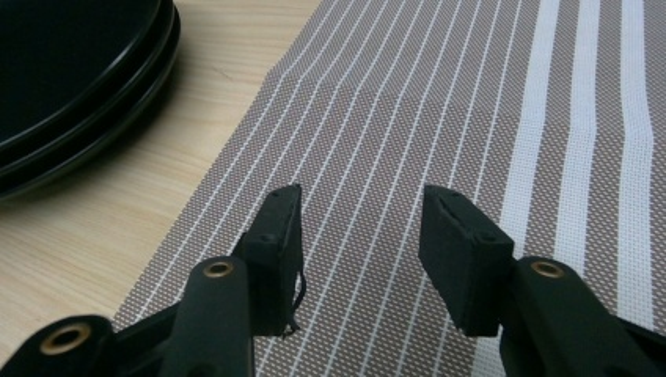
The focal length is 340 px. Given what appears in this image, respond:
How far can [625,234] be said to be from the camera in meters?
0.142

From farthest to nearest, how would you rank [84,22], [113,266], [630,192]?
[84,22] → [113,266] → [630,192]

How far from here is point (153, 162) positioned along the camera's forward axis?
20.4cm

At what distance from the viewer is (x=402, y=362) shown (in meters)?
0.130

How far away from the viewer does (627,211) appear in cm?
14.7

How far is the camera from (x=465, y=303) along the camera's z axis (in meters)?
0.076

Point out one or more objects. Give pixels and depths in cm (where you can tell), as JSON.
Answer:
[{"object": "plates", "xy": [71, 71]}, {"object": "placemat", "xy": [439, 118], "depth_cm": 18.6}]

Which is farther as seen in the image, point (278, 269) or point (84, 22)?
point (84, 22)

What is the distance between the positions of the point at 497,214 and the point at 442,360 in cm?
6.8

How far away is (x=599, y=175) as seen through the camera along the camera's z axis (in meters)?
0.157

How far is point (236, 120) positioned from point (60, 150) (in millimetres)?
91

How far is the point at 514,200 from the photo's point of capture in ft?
0.515

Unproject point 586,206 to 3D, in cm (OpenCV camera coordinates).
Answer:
(11.3, 0.8, 15.1)

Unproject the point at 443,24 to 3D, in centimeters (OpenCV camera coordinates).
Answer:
(7.5, -11.0, 22.8)

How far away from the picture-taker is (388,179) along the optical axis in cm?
17.2

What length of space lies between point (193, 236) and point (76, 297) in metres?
0.063

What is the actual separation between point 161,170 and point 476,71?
7.67 inches

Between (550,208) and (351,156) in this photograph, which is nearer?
(550,208)
